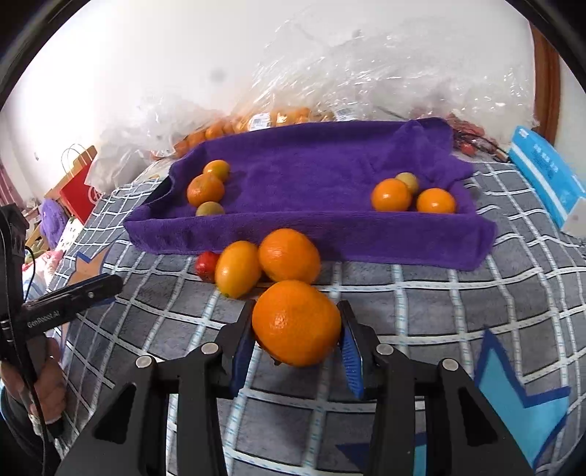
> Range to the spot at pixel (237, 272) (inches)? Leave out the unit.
5.6
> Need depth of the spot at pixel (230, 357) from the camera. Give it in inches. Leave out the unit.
2.9
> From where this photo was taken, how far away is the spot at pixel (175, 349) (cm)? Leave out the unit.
12.7
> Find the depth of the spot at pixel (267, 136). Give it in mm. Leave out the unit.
299
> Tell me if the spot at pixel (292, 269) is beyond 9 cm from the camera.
yes
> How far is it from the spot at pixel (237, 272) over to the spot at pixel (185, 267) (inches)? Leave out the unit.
2.8
